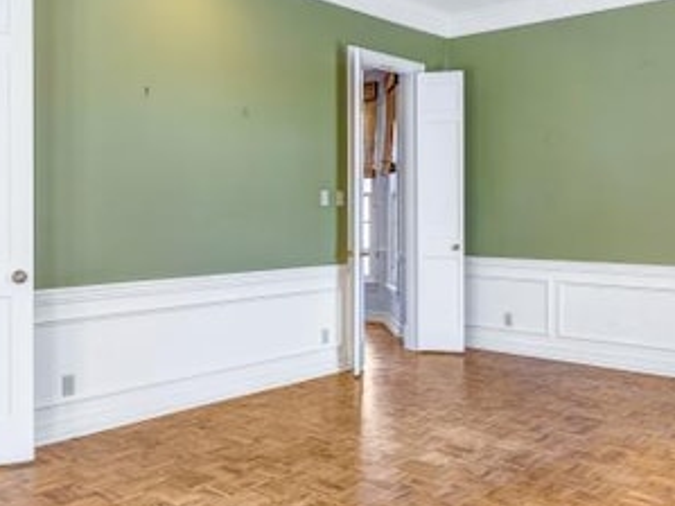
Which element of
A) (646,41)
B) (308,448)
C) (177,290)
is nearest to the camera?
(308,448)

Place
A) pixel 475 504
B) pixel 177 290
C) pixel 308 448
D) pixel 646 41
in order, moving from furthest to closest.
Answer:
1. pixel 646 41
2. pixel 177 290
3. pixel 308 448
4. pixel 475 504

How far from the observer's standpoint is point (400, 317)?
732 cm

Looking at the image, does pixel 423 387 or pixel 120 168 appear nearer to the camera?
pixel 120 168

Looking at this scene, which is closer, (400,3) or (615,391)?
(615,391)

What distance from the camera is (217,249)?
4.80 metres

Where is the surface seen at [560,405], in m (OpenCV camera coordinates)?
(1.42, 0.96, 4.66)

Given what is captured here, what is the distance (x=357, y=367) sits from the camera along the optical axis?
18.2 feet

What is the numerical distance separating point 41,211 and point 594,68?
4194 millimetres

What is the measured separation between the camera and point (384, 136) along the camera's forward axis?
8.16 m

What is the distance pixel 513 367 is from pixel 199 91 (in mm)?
3144

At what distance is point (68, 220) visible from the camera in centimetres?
402

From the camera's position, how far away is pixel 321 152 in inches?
216

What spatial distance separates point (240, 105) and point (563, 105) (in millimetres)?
2688

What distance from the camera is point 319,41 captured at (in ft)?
17.7

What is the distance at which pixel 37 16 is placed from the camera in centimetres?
386

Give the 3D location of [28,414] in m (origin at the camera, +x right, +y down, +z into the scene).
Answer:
(-1.50, 0.78, 3.65)

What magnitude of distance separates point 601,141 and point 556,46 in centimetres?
88

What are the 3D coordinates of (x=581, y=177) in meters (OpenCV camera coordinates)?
(1.96, -0.61, 5.83)

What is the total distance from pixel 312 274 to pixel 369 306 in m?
3.18

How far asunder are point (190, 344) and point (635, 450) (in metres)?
2.64

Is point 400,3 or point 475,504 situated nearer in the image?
point 475,504

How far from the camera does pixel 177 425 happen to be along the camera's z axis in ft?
14.1
